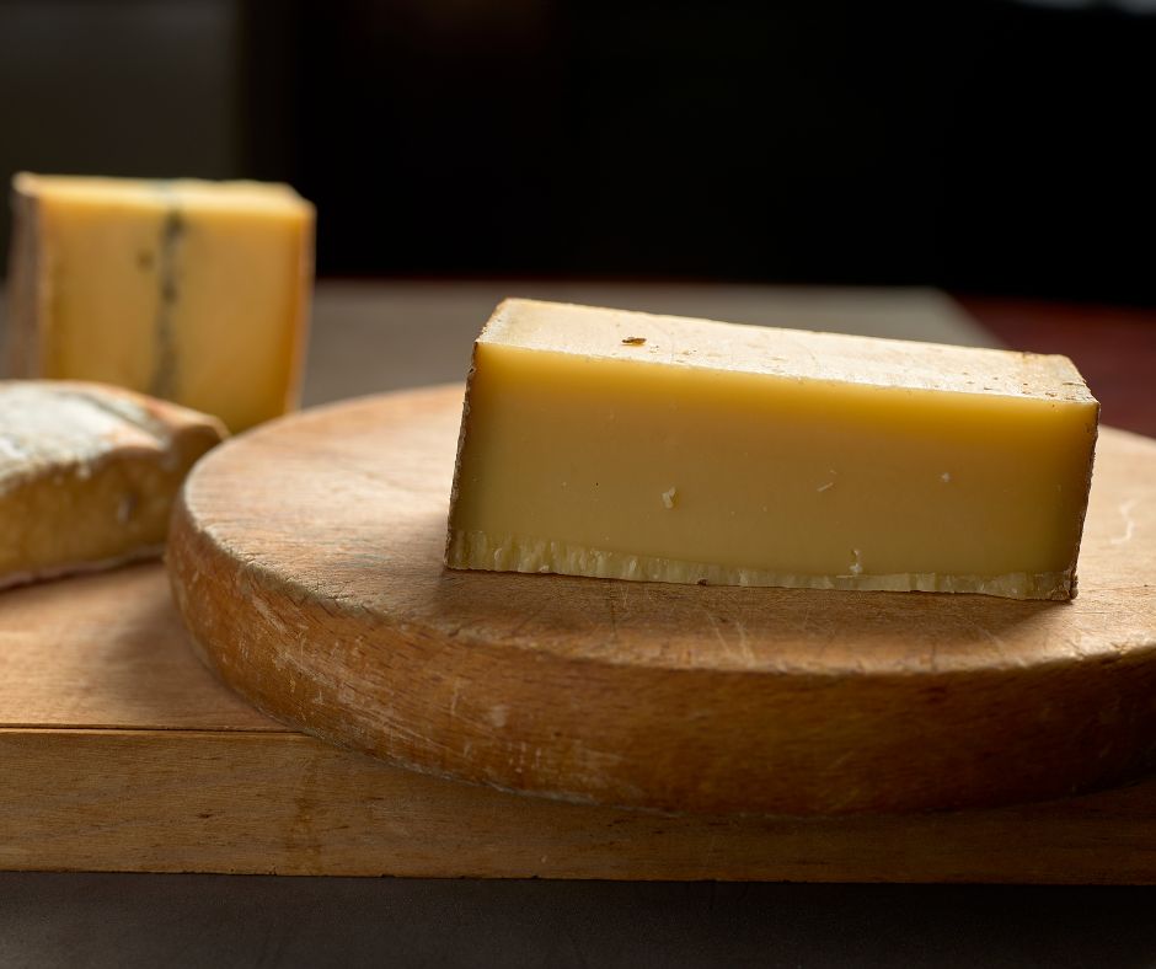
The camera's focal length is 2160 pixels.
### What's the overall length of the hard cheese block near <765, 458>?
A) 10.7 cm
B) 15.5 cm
B

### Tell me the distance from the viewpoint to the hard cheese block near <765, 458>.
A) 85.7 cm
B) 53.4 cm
B

